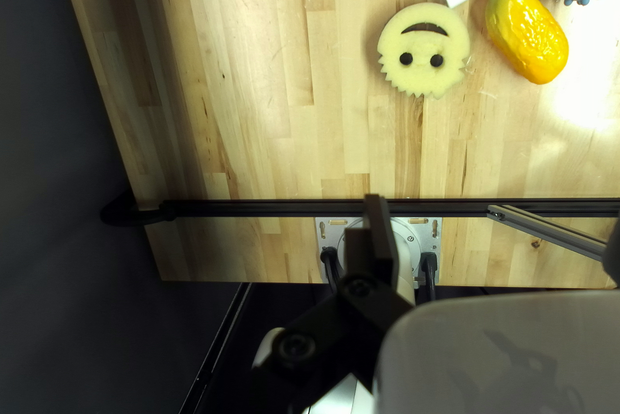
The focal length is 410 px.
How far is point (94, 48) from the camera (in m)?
0.535
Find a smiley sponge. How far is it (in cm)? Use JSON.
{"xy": [423, 38], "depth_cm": 45.2}
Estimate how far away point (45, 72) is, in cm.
50.8
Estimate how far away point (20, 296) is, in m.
0.482
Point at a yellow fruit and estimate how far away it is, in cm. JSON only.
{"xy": [526, 32], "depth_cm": 42.8}
